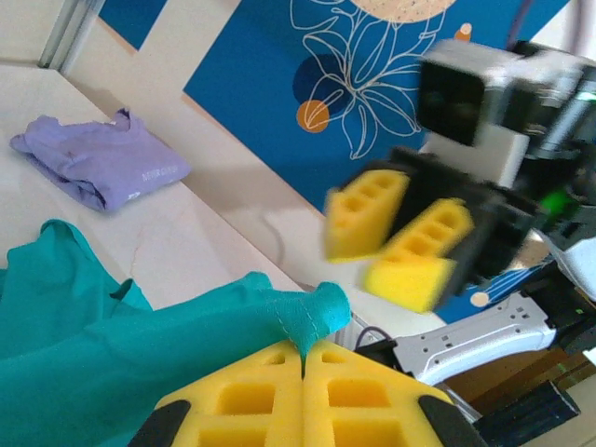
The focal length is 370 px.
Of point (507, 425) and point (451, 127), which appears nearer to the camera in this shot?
point (451, 127)

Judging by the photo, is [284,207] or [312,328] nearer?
[312,328]

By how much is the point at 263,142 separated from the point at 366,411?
690 millimetres

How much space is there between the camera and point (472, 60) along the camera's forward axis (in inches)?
6.64

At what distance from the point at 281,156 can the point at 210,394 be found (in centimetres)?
67.5

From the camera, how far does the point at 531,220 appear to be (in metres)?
0.188

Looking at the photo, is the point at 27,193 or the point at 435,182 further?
the point at 27,193

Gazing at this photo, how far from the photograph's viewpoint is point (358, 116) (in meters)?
0.673

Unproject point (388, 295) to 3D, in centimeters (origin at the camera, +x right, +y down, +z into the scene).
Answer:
(4.1, 3.3, 16.8)

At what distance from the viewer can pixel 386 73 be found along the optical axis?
2.100ft

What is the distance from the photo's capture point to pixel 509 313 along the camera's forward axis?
46.1 cm

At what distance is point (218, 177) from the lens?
757 millimetres

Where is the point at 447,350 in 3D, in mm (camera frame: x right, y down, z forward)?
(180, 154, 441)

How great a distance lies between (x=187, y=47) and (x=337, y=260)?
65.0cm

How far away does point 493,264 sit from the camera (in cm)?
20.2

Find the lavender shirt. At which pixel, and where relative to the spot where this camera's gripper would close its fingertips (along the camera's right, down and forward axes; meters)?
(98, 163), offset (-0.279, -0.117, 0.410)

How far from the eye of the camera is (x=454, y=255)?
0.164m

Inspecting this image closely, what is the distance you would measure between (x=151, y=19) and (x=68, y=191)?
15.23 inches
